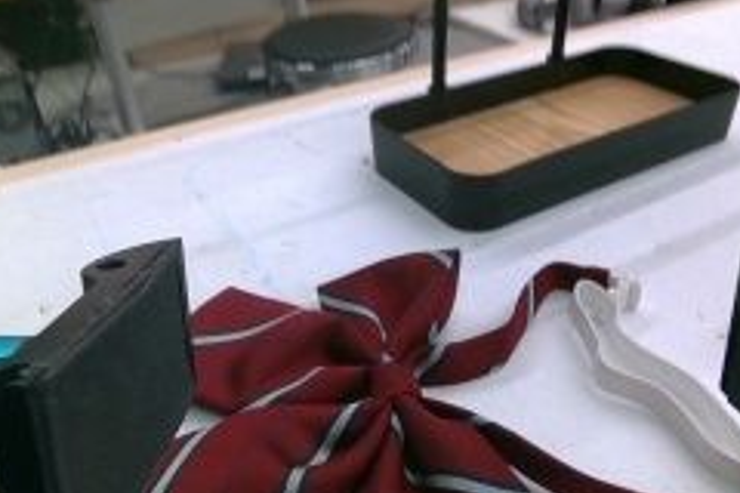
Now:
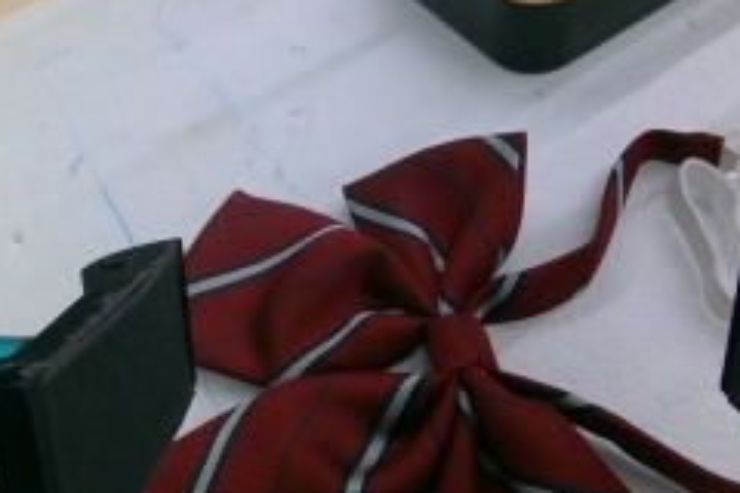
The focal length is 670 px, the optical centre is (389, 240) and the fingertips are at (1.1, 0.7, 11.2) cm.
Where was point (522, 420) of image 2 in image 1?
[439, 430]
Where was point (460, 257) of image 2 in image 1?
[402, 328]
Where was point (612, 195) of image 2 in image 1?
[523, 301]
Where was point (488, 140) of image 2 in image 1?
[432, 253]
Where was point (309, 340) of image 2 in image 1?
[275, 384]
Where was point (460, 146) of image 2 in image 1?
[410, 257]
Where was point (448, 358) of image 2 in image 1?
[385, 390]
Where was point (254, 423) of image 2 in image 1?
[220, 435]
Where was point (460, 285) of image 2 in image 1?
[401, 344]
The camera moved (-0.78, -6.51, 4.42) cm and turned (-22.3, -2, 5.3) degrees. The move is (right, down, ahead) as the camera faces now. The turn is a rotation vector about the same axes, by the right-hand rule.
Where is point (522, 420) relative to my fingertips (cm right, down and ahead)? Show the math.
Match in image 1: (439, 430)
Lens distortion: small
With the camera's turn undone = (439, 430) rotated by (22.3, 2, -5.3) degrees = (466, 158)
Disparity in y = 158 - 420 = -262 px
Pixels from centre = 158 - 240 = -82 px
Depth = (focal length × move down - pixels from centre × move ahead) / disparity = (670 × (-6.51) - (-82) × 4.42) / (-262) = (-4361.7 - (-362.44)) / (-262) = -3999.26 / (-262) = 15.3 cm
Right of the camera = (x - centre x) × depth / focal length = (522 - 389) × 15.3 / 670 = 3.0 cm
Down from the camera = (y - centre y) × depth / focal length = (420 - 240) × 15.3 / 670 = 4.1 cm
Offset = (right, down, depth) - fingertips = (3.0, 4.1, 15.3) - (1.1, 0.7, 11.2) = (1.9, 3.4, 4.1) cm
Between the fingers? no
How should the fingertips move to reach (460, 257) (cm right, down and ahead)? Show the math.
Match in image 1: (402, 328)
Lens distortion: small
With the camera's turn undone = (402, 328) rotated by (22.3, 2, -5.3) degrees = (422, 60)
Disparity in y = 60 - 257 = -197 px
Pixels from centre = 60 - 240 = -180 px
Depth = (focal length × move down - pixels from centre × move ahead) / disparity = (670 × (-6.51) - (-180) × 4.42) / (-197) = (-4361.7 - (-795.6)) / (-197) = -3566.1 / (-197) = 18.1 cm
Right of the camera = (x - centre x) × depth / focal length = (460 - 389) × 18.1 / 670 = 1.9 cm
Down from the camera = (y - centre y) × depth / focal length = (257 - 240) × 18.1 / 670 = 0.5 cm
Offset = (right, down, depth) - fingertips = (1.9, 0.5, 18.1) - (1.1, 0.7, 11.2) = (0.8, -0.2, 6.9) cm
Between the fingers? no
